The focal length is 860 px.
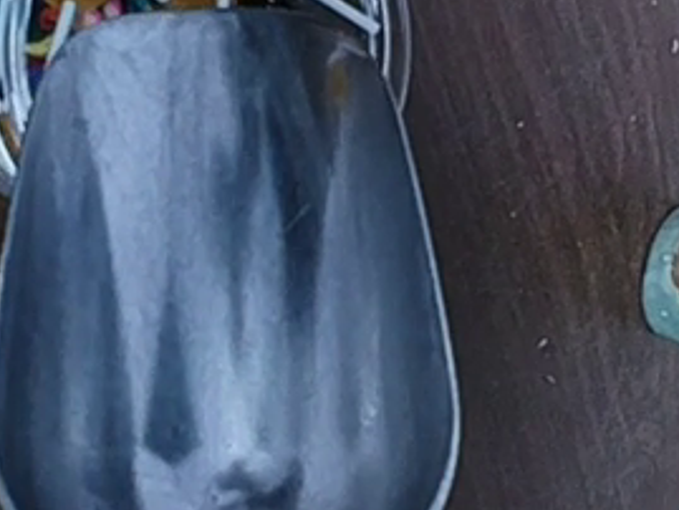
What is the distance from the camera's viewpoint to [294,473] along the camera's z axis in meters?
0.093

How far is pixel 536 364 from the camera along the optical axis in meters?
0.399

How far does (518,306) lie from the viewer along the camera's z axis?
0.379m

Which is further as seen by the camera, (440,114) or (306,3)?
(440,114)

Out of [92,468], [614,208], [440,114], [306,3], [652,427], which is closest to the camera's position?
[92,468]

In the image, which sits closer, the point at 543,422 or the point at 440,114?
the point at 440,114

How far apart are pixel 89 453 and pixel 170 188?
32 millimetres

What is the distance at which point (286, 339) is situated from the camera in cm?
9.6

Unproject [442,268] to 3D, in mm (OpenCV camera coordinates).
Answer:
(41, 6, 342)

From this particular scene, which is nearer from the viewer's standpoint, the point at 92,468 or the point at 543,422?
the point at 92,468

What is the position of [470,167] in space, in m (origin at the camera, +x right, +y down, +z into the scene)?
(0.053, -0.034, 0.339)

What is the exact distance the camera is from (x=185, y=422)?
3.62 inches

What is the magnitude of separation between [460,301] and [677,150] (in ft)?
0.592

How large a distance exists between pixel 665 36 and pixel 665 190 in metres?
0.082

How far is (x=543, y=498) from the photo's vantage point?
43.4cm

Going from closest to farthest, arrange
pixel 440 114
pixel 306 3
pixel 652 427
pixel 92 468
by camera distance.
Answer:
1. pixel 92 468
2. pixel 306 3
3. pixel 440 114
4. pixel 652 427

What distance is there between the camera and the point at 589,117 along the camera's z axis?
385 mm

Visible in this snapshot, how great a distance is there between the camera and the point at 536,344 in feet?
1.297

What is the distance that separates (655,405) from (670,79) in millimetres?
191

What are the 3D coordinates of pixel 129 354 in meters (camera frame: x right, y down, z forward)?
(-0.023, 0.011, 0.094)

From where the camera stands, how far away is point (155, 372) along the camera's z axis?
0.093m

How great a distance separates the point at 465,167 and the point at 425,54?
1.99 inches

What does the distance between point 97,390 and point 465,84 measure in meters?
0.259
